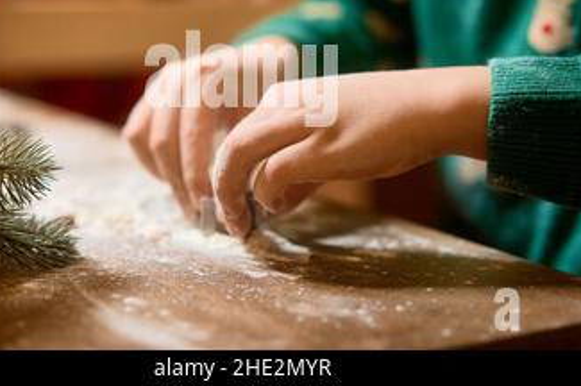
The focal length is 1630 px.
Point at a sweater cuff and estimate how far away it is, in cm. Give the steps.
Position in the image: (537, 127)
Edge pixels: (535, 58), (540, 195)
Apparent size = √((540 - 535)² + (195 - 58)²) = 137 px
Actual size ≈ 7.0 cm
Distance = focal length × actual size / apparent size = 1630 × 7.0 / 137 = 83.3 cm
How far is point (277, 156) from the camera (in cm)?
84.1
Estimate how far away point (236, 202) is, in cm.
87.0
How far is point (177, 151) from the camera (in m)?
0.930
